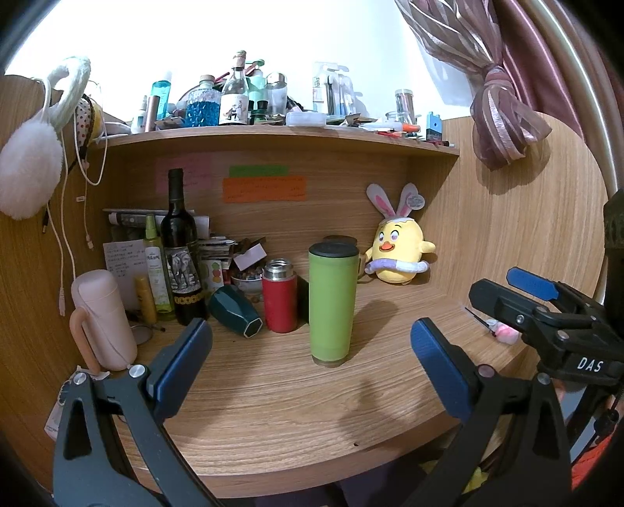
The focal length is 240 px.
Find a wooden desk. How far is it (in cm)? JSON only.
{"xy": [273, 410], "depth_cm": 25.1}
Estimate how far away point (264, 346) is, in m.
0.378
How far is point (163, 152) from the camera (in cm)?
40.9
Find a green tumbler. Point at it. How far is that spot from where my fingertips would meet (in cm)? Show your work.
Where the fingertips would meet: pixel (311, 315), depth ≈ 13.1 cm
Green tumbler: pixel (332, 302), depth ≈ 29.8 cm
Ahead = object depth - fingertip depth = 29.8 - 13.1 = 16.7 cm
Right of the fingertips ≈ 2.6 cm
Down from the fingertips ≈ 2.9 cm
Distance = √(ahead² + right² + down²) = √(16.7² + 2.6² + 2.9²) = 17.1 cm
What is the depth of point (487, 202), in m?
0.407
